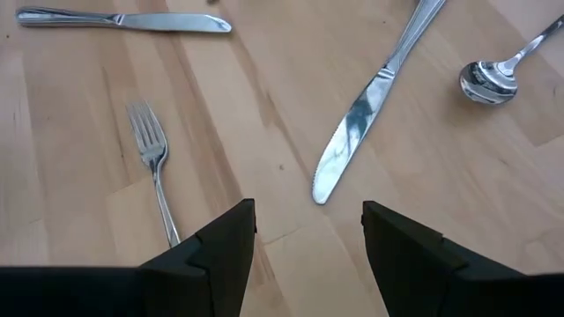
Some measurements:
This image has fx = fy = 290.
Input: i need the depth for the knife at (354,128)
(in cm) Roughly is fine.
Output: about 20 cm
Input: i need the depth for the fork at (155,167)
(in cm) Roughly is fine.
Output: about 20 cm
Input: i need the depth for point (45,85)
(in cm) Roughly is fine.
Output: about 24 cm
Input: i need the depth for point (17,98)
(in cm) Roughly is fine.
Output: about 24 cm
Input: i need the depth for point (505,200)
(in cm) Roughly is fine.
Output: about 17 cm
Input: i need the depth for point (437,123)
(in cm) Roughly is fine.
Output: about 19 cm
